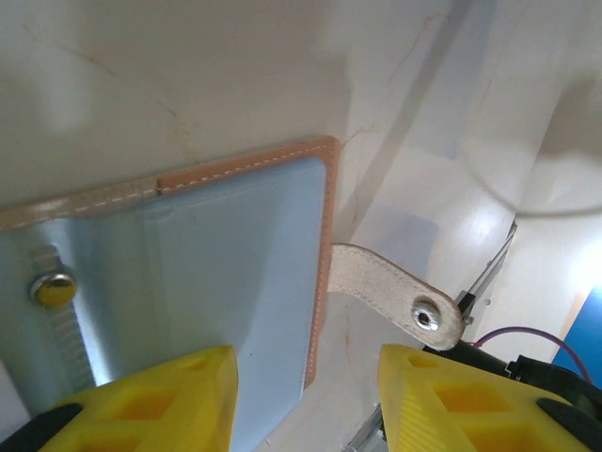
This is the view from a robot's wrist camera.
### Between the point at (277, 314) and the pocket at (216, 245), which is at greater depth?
The point at (277, 314)

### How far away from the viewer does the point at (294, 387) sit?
15.1 centimetres

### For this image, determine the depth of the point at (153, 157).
7.1 centimetres

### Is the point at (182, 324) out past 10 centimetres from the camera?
No

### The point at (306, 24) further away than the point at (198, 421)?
Yes

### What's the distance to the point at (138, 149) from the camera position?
6.8 centimetres

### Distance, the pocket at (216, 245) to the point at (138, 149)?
2.7 centimetres

